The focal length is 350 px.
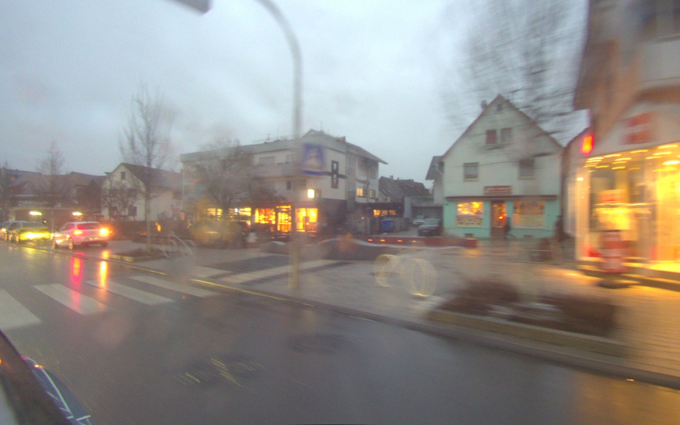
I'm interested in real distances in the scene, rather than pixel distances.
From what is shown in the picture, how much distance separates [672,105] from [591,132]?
69.4ft

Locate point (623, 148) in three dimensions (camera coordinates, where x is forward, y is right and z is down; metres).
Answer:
(7.80, 6.37, -1.34)

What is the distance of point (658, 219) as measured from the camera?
7327 mm

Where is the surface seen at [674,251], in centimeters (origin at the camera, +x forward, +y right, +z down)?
(858, 826, 95)

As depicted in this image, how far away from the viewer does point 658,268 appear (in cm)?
730

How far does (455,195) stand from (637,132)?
855 inches

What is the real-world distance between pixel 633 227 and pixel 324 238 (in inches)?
744

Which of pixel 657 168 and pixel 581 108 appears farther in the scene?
pixel 657 168

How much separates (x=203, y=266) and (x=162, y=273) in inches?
53.8

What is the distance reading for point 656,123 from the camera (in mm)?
7148

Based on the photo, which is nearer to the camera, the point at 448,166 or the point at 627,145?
the point at 627,145

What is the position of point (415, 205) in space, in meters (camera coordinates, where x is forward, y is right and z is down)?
(52.15, 11.91, -0.84)

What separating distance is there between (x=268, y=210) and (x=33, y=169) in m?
15.7

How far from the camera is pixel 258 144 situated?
41.5 m

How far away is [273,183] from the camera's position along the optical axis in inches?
1578

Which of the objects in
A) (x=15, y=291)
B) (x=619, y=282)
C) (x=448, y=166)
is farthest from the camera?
(x=448, y=166)

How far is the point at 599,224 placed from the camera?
9170 millimetres

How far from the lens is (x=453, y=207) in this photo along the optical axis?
2901 centimetres

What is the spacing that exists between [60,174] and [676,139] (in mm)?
30009

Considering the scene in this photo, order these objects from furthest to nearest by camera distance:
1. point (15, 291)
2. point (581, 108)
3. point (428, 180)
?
point (428, 180)
point (15, 291)
point (581, 108)

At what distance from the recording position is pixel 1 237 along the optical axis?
28.4m

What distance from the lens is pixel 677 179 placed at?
891cm

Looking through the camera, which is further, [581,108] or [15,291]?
[15,291]
